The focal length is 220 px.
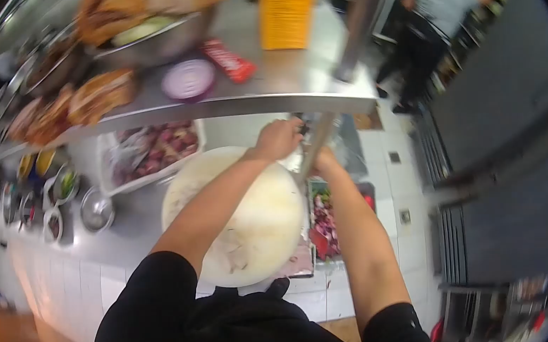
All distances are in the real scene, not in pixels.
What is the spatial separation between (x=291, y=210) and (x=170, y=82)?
40.9cm

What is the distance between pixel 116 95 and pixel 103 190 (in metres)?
0.525

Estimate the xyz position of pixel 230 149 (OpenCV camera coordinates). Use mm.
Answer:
(-116, -57, 578)

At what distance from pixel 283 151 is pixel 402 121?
69.88 inches

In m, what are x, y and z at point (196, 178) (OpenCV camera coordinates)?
(-0.195, 0.020, 0.528)

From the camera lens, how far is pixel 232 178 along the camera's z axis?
397 millimetres

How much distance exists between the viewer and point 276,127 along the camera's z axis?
1.538 feet

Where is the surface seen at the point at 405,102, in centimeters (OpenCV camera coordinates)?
(121.3, -62.1, 164.6)

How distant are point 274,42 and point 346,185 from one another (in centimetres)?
30.3

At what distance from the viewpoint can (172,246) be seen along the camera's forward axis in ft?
0.986

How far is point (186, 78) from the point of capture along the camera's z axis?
18.6 centimetres

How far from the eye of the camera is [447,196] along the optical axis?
3.930 ft

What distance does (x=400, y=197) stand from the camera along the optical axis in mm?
1549

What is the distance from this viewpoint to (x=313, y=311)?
3.993 feet

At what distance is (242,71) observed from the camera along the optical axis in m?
0.202

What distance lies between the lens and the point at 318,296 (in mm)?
1205
